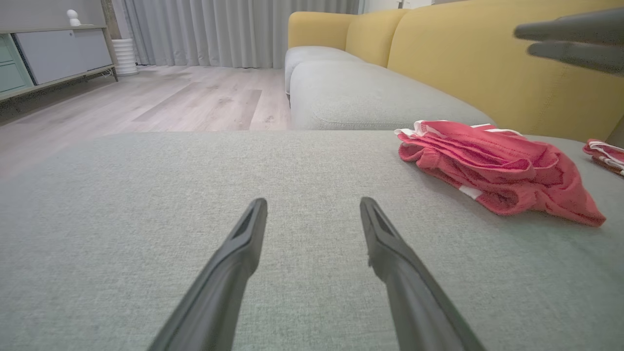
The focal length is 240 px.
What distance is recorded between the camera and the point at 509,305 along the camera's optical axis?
0.158m

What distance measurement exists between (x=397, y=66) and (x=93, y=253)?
1.563 m

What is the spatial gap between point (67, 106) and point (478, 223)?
7.934 feet

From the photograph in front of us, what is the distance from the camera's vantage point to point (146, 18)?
2.861 m

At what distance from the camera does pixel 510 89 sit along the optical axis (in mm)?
665

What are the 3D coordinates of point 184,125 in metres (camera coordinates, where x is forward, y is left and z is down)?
(1.399, 0.750, -0.362)

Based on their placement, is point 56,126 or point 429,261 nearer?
point 429,261

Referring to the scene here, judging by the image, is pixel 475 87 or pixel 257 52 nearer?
pixel 475 87

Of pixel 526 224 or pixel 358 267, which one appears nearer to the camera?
pixel 358 267

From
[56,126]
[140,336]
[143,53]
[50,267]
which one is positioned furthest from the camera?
[143,53]

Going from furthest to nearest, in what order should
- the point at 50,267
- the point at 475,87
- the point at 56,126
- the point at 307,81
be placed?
the point at 56,126 → the point at 307,81 → the point at 475,87 → the point at 50,267

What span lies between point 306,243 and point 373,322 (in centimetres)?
7.3

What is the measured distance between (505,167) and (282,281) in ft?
0.748

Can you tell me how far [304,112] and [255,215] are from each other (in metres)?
0.655

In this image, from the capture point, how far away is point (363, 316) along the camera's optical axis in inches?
5.93

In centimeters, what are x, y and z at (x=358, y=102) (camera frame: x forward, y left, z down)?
(65.4, -12.8, -23.1)

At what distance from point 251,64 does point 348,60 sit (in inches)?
89.24

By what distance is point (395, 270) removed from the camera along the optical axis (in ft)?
0.247

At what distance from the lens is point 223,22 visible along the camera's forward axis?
2965 millimetres

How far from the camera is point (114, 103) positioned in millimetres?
1706

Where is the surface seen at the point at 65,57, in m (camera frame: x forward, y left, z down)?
(1.678, 1.845, -0.966)

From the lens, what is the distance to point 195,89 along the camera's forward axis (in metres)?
2.095

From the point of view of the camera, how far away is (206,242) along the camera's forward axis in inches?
7.47
